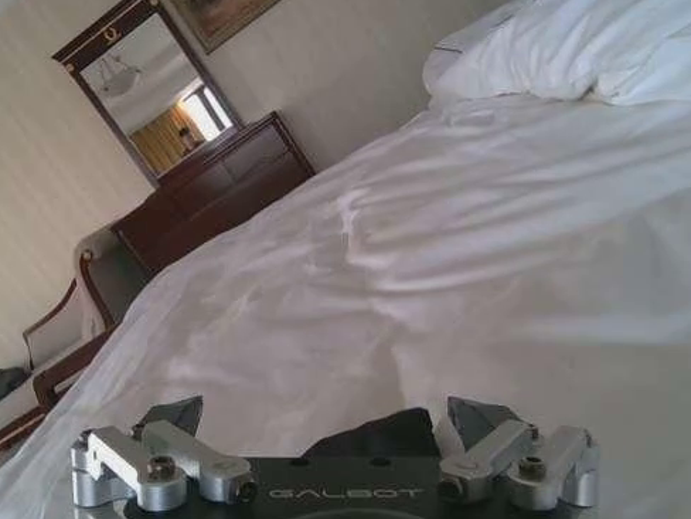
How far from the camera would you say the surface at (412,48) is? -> 343.9 cm
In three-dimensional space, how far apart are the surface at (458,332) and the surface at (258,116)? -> 326.0 cm
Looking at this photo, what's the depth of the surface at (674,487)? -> 21.6 cm
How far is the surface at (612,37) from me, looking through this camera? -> 59.0 cm
